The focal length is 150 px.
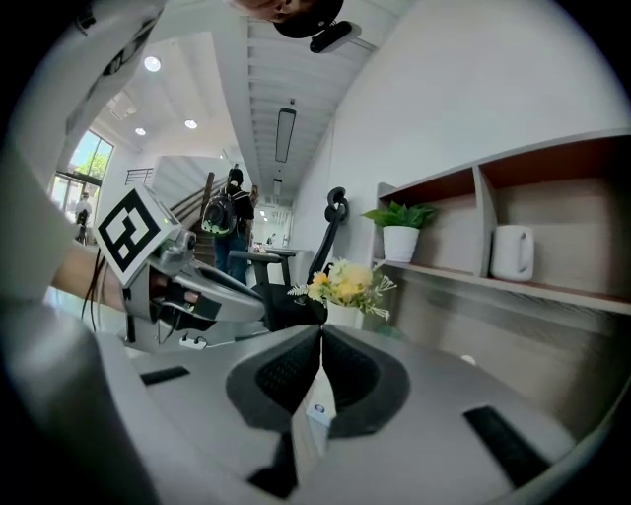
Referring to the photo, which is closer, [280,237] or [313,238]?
[313,238]

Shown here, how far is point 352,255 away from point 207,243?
3.311 m

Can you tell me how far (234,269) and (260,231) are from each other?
12.478 feet

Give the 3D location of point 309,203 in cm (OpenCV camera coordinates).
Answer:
(-15.1, -75.4, 226.4)

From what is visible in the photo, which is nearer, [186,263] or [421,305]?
[186,263]

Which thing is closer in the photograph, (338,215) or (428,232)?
(428,232)

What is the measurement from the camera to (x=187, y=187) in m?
2.781

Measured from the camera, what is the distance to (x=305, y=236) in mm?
2224

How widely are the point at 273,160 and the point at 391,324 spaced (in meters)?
3.553

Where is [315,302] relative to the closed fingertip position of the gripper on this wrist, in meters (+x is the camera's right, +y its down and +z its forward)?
(-0.012, 0.203, 0.623)

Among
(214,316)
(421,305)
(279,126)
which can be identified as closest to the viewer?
(214,316)

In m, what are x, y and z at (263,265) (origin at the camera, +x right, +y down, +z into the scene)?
(-0.243, 0.062, 0.633)

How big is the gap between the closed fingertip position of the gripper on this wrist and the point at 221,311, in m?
0.089

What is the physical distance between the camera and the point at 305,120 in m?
1.773

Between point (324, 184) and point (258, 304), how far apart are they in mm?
1624

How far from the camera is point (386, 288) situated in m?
0.294

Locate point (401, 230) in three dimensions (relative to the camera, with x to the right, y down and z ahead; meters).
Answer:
(0.222, -0.057, 0.367)

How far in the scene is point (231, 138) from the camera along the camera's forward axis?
9.164 ft

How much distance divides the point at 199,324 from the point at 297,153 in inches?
126.50

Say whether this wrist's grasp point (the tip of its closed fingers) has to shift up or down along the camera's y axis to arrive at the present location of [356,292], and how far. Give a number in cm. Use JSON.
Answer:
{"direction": "down", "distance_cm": 2.9}

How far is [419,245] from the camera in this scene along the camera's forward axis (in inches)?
16.97

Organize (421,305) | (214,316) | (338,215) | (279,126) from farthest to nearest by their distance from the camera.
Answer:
(279,126) > (338,215) > (421,305) > (214,316)

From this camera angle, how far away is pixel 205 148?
9.487 ft

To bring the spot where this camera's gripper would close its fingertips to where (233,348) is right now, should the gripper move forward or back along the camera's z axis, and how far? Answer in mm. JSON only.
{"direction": "back", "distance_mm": 44}

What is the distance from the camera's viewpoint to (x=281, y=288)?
107.6 centimetres

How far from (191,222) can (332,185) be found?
3693mm

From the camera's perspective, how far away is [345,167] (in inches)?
42.31
